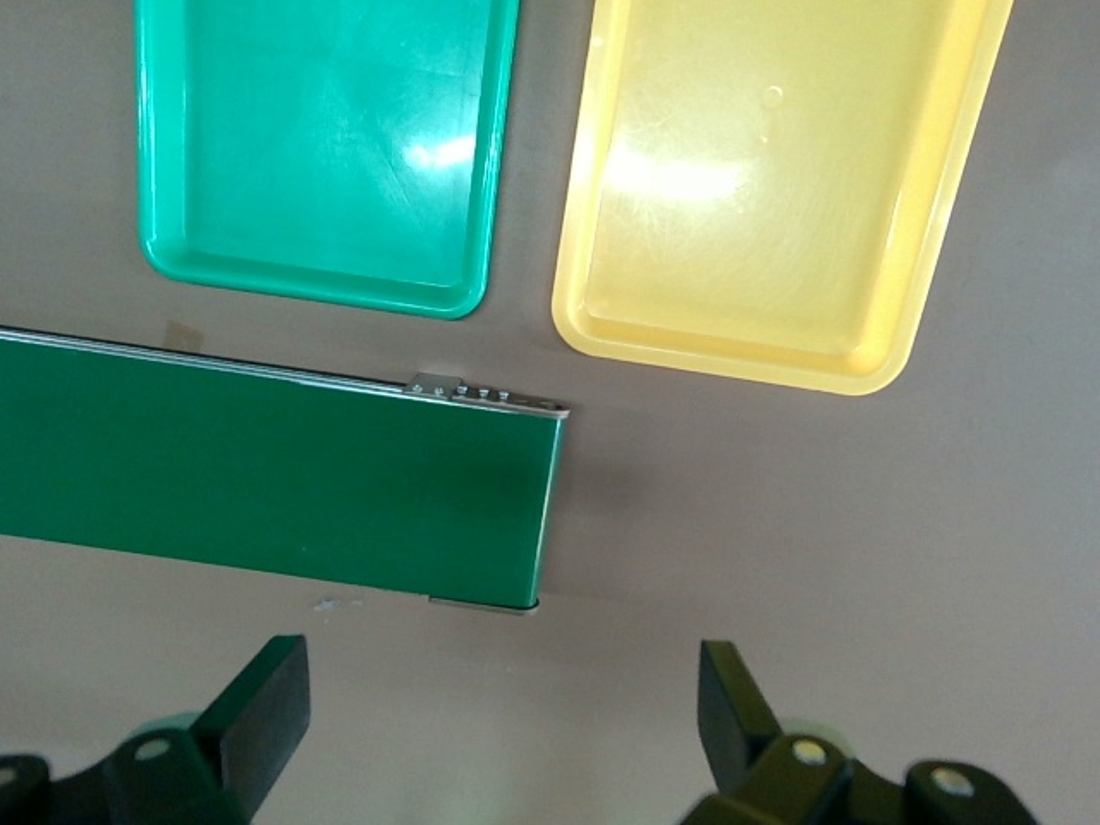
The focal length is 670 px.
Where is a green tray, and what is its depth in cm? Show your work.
Position in the image: (322, 136)
Endpoints: (138, 158), (499, 158)
Apparent size = 499 - 138 = 361 px
Real size ≈ 25.4 cm
Distance from the camera = focal length * real size / apparent size = 670 * 25.4 / 361 = 47.1 cm
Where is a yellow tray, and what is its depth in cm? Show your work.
Position in the image: (774, 146)
Endpoints: (577, 145), (952, 200)
Apparent size = sqrt((952 - 577)^2 + (200 - 145)^2) = 379 px
Real size ≈ 26.3 cm
Distance from the camera = focal length * real size / apparent size = 670 * 26.3 / 379 = 46.5 cm
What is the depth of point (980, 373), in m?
0.511
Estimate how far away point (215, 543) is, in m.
0.487
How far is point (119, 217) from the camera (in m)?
0.496
